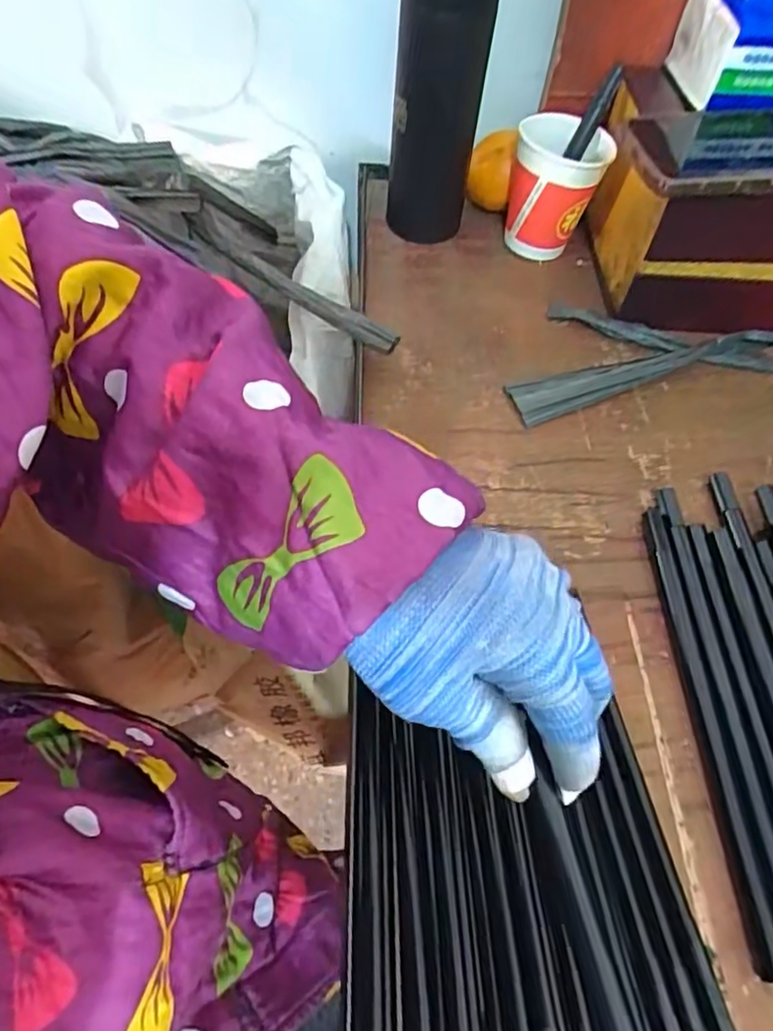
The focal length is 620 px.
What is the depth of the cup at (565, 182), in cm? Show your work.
Endpoints: (552, 111), (552, 260)
Physical size ≈ 12.1 cm
Size in the image = 260 - 111 = 149 px
Depth = focal length · physical size / size in the image = 620 · 12.1 / 149 = 50.3 cm
